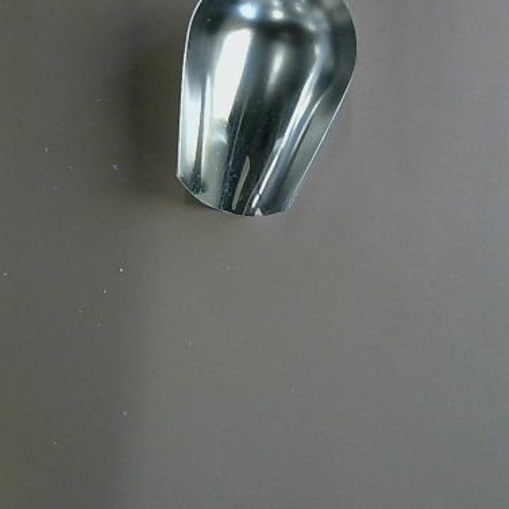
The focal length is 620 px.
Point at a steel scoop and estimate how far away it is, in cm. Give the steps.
Pixel: (270, 49)
Endpoints: (189, 25), (356, 46)
Span in the image = √((356 - 189)² + (46 - 25)²) = 168 px
Physical span ≈ 9.4 cm
Depth = focal length · physical span / span in the image = 620 · 9.4 / 168 = 34.7 cm
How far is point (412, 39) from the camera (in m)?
0.39
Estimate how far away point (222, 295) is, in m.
0.38
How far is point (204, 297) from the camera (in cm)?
38.2
